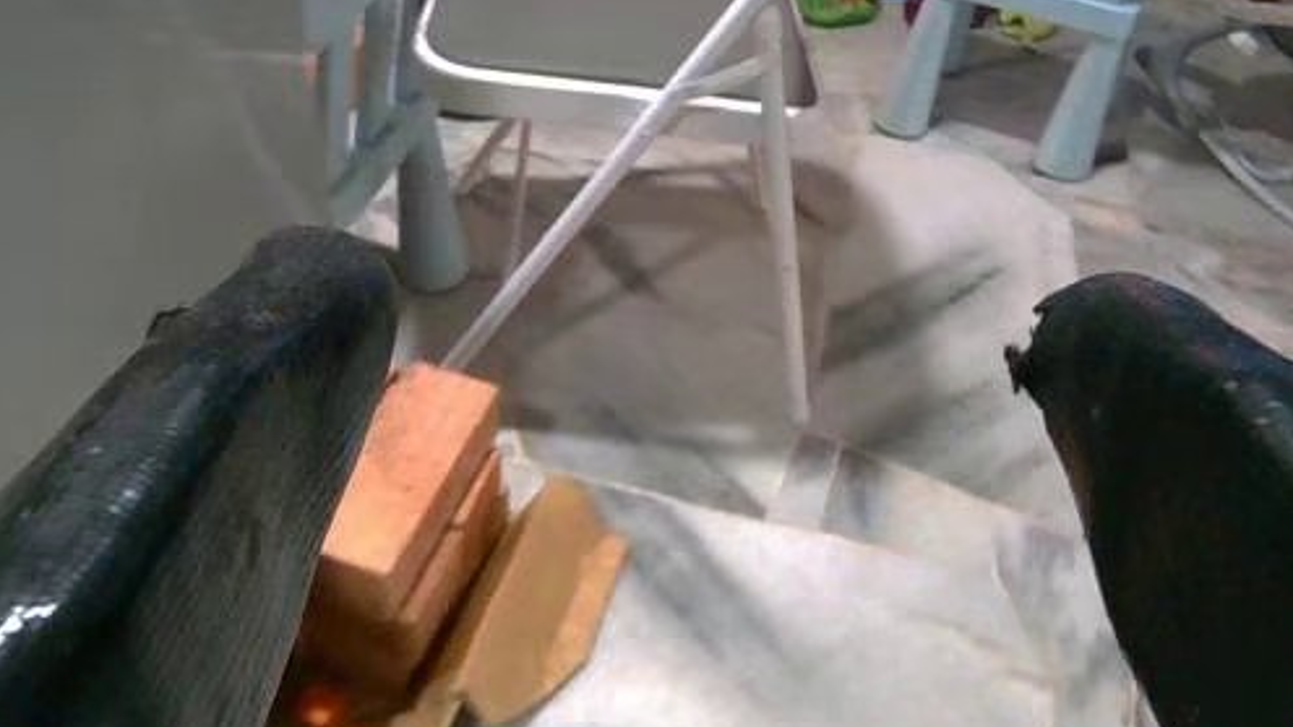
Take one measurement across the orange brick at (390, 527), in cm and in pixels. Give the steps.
Physical span ≈ 21.1 cm
Edge pixels: (352, 614), (458, 375)
Span in pixels = √((458 − 352)² + (614 − 375)²) = 261 px
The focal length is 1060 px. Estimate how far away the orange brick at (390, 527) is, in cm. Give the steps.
Distance = focal length × physical span ÷ span in pixels = 1060 × 21.1 ÷ 261 = 85.7 cm
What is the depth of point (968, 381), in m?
1.240
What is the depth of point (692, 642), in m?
0.951
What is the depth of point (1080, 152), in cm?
155.3
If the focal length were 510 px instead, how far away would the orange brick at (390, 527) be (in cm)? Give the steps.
Distance = focal length × physical span ÷ span in pixels = 510 × 21.1 ÷ 261 = 41.2 cm
